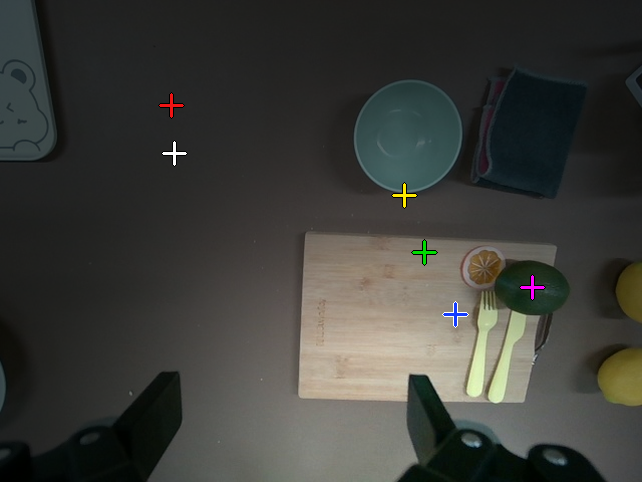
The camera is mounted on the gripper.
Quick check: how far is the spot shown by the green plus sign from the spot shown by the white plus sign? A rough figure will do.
34 centimetres
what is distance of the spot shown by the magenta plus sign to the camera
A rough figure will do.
45 centimetres
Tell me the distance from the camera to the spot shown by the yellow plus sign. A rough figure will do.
49 centimetres
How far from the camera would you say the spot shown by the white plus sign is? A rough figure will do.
47 centimetres
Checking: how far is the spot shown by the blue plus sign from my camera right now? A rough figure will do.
52 centimetres
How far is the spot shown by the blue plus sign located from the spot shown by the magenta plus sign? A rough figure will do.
10 centimetres
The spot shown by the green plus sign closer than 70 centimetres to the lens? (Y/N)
Y
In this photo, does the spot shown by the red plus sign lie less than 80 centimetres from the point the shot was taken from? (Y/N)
Y
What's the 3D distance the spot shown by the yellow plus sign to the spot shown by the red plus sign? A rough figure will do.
31 centimetres
